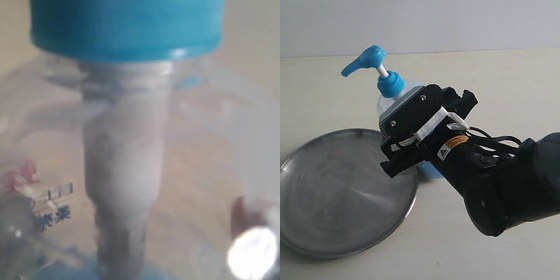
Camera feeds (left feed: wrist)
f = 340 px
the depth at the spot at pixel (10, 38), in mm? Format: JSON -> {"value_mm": 422}
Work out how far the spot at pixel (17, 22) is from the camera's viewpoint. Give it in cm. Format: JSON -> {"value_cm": 46.3}
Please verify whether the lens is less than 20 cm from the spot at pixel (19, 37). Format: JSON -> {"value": false}
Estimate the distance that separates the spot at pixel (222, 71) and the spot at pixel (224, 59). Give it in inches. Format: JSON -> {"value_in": 0.6}
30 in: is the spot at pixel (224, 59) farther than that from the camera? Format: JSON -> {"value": false}
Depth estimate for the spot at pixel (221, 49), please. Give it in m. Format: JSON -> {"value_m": 0.444}
